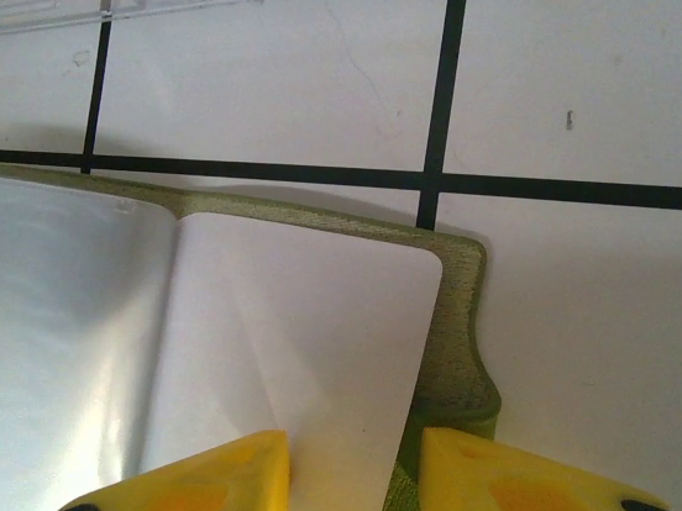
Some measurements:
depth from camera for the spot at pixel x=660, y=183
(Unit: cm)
8.5 centimeters.
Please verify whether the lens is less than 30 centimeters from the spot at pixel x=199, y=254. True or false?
True.
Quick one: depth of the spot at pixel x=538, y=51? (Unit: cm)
9.5 centimeters.
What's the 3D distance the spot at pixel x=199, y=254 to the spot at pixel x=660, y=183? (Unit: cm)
9.7 centimeters.
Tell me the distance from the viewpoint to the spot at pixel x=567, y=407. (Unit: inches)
3.4 inches.
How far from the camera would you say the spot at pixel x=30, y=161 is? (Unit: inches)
5.9 inches.
